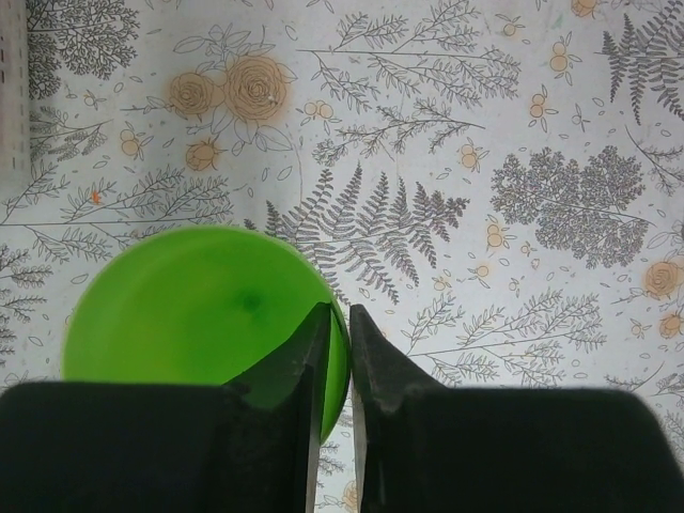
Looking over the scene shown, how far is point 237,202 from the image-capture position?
27.7 centimetres

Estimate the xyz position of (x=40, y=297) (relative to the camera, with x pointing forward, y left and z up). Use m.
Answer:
(0.269, 0.200, -0.023)

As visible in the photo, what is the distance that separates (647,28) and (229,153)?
31.1cm

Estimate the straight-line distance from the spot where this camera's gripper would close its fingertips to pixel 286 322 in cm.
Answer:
4.5

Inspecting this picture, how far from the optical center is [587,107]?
0.298 meters

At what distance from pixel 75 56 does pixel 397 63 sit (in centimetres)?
20.5

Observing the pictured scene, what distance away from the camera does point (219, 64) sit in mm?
267

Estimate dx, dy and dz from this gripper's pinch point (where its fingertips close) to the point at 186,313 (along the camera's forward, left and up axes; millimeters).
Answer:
(24, 62, -3)

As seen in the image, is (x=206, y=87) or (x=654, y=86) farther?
(x=654, y=86)

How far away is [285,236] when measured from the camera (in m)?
0.284

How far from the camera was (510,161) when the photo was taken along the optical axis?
0.296m

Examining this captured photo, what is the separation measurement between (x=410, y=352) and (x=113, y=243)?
0.217 metres

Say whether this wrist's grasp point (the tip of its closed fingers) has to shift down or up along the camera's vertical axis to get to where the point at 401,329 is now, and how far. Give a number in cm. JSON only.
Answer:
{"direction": "down", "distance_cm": 3.0}

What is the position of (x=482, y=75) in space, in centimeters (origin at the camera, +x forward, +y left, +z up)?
(28.7, -9.6, 13.0)

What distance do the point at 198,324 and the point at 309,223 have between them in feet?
0.413

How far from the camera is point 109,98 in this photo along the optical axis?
0.261m

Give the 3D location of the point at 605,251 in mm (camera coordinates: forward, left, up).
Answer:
(311, -198, 8)

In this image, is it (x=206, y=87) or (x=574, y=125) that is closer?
(x=206, y=87)

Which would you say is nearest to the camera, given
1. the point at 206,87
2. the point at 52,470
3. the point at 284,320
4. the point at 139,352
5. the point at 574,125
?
the point at 52,470

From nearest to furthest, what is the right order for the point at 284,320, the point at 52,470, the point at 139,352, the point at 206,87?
the point at 52,470 < the point at 139,352 < the point at 284,320 < the point at 206,87

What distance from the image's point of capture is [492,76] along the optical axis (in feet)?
0.945

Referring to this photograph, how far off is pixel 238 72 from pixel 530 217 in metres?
0.226

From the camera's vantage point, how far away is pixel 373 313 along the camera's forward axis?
0.971ft

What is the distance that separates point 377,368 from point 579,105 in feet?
0.976

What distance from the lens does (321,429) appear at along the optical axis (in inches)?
4.98

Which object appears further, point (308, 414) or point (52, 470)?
point (308, 414)

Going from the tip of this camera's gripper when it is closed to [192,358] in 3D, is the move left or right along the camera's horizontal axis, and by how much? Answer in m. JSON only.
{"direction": "left", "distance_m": 0.060}
